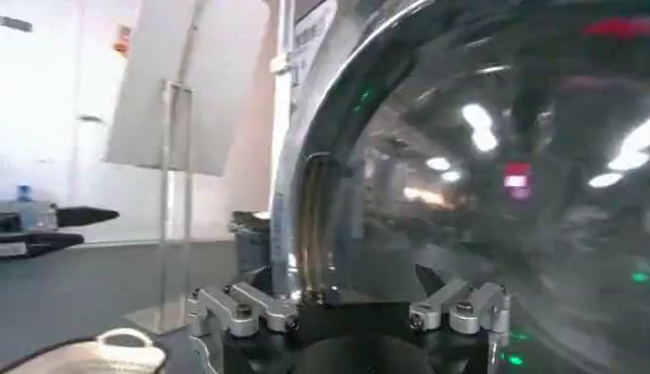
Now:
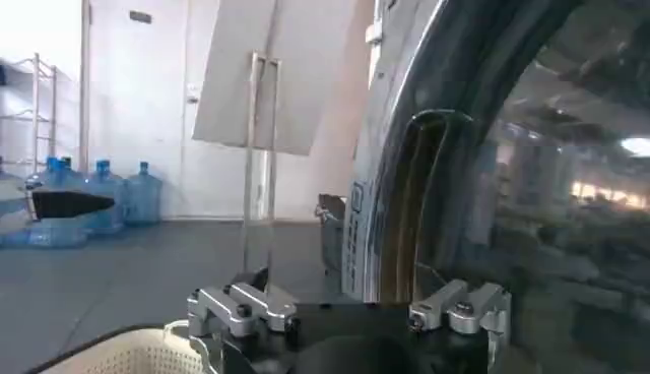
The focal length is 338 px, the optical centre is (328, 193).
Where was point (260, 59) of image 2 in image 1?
[174, 86]
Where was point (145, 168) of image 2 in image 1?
[25, 192]
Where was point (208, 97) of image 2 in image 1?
[121, 120]
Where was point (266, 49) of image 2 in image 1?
[180, 77]
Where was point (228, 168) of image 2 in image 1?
[130, 189]
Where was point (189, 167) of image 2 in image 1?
[83, 190]
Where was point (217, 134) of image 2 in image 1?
[131, 157]
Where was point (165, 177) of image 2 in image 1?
[52, 202]
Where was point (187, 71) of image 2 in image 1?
[79, 87]
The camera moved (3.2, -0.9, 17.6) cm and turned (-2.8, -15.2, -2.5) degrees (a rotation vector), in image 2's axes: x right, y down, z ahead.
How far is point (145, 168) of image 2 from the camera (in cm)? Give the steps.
Same point in image 1: (25, 192)
Lens distortion: small
Without the rotation = (25, 192) rotated by (2.8, 15.2, 2.5) degrees = (158, 168)
Shift in x = 158 - 145 = 13 px
Pixels from centre = 158 - 328 = -170 px
Depth = (focal length × move right - pixels from centre × move ahead) / shift = (338 × 3.2 - (-170) × 17.6) / 13 = (1081.6 - (-2992)) / 13 = 4073.6 / 13 = 313.4 cm
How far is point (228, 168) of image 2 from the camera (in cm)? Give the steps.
Same point in image 1: (130, 189)
Lens distortion: small
Without the rotation = (130, 189) rotated by (2.8, 15.2, 2.5) degrees = (237, 168)
Shift in x = 237 - 228 = 9 px, too small to triangulate
Depth by eye ≈ 335.1 cm
